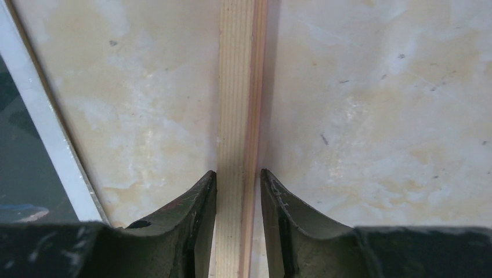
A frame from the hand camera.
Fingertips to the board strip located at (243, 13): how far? 8.7 cm
